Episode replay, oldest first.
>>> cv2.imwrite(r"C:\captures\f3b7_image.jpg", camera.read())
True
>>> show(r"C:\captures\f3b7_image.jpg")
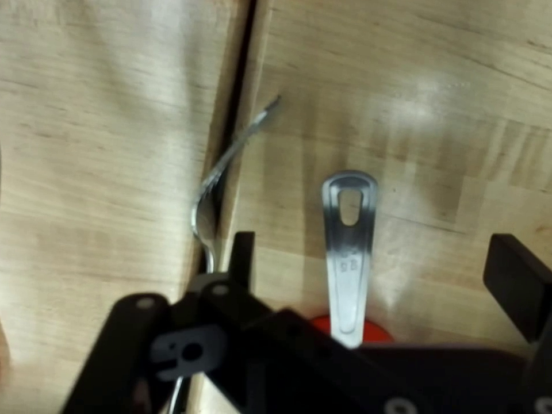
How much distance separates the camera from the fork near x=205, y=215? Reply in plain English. Maybe 0.183 m.
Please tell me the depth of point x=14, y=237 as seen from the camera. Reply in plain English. Roughly 0.193 m.
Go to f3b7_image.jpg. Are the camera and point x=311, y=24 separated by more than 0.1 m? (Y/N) Y
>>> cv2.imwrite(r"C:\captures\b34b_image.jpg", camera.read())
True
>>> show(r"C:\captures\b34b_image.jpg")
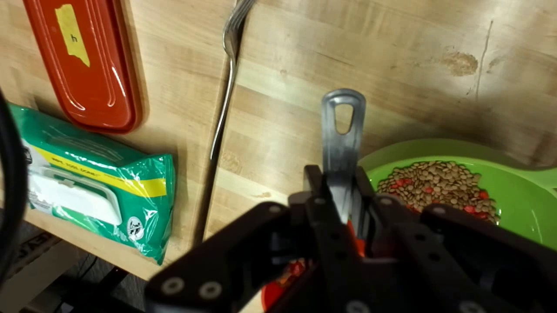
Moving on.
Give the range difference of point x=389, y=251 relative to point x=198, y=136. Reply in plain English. Estimated -0.257 m.
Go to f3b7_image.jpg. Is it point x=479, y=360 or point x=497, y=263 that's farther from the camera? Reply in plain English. Point x=497, y=263 sits farther back.
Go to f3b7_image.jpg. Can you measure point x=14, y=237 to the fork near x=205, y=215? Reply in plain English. 0.087 m or so.
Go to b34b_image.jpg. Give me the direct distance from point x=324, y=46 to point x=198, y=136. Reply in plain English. Somewhere around 0.171 m.
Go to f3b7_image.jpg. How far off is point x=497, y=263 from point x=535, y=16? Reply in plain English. Around 0.091 m.
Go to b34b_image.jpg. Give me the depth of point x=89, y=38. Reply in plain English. 0.331 m from the camera.
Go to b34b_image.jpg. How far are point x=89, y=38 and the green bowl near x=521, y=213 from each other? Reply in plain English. Looks like 0.438 m.
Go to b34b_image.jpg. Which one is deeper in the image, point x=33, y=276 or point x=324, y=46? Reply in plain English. Point x=33, y=276 is the more distant one.
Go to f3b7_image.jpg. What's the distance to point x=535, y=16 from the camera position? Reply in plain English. 0.150 m or so.
